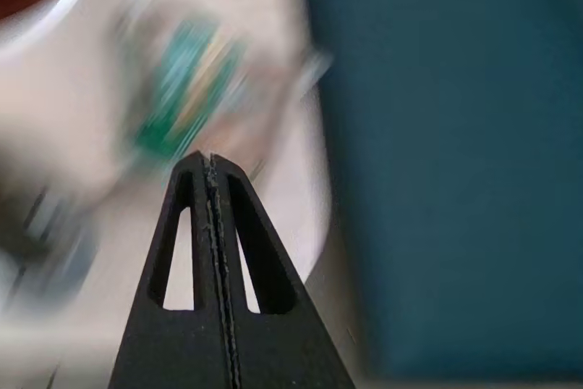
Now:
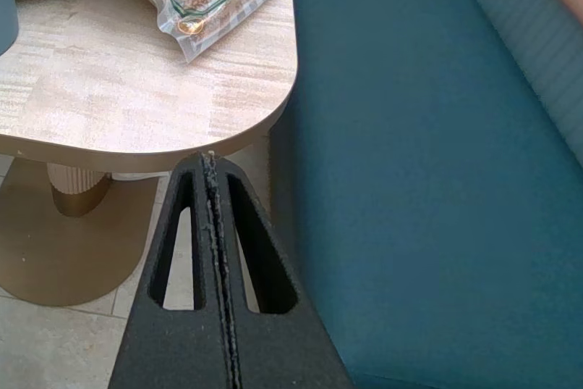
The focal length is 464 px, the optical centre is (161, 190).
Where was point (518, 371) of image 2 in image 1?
[555, 340]
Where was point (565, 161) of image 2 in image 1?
out of view
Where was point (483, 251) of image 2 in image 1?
[518, 227]
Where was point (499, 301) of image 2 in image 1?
[536, 276]
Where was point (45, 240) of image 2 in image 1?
hidden
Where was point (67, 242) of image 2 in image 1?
hidden
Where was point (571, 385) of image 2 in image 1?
out of view
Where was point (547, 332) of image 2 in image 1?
out of view
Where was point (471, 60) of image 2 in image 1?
out of view
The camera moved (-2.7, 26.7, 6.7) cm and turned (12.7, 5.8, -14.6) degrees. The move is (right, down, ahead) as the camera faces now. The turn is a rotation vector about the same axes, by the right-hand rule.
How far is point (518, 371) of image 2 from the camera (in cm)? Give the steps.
Same point in image 1: (555, 340)
Lens distortion: too large to triangulate
Depth ≈ 56.9 cm
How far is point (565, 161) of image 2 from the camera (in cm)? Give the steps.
Same point in image 1: out of view, so can't triangulate
Depth ≈ 83.8 cm
